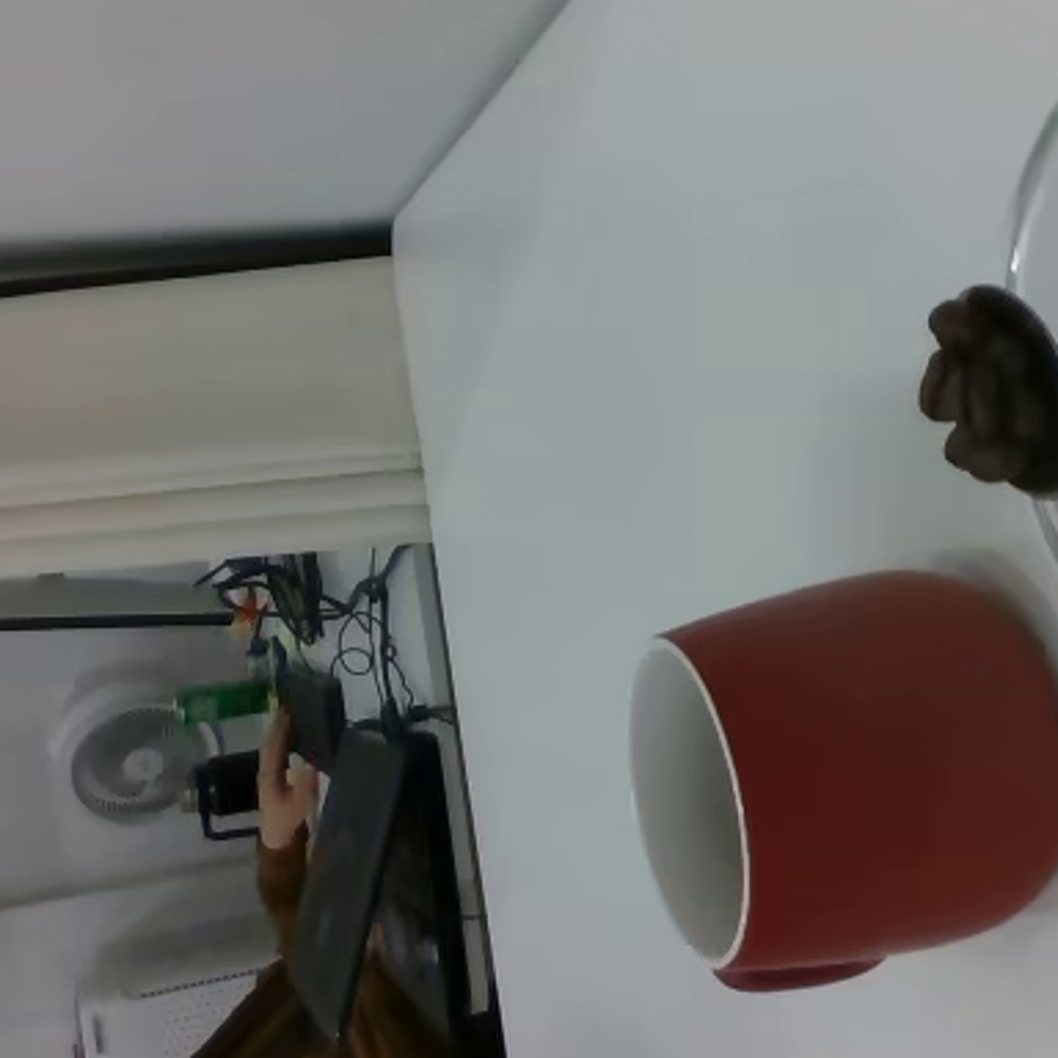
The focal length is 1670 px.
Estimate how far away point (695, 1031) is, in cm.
67.7
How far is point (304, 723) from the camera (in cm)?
203.2
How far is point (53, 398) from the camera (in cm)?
92.4
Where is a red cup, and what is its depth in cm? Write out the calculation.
Pixel: (852, 748)
Edges: (803, 591), (905, 949)
Apparent span = sqrt((905 - 803)^2 + (949 - 591)^2) = 372 px
Actual span: about 8.6 cm
Distance from the camera = focal length * actual span / apparent span = 1670 * 8.6 / 372 = 38.6 cm
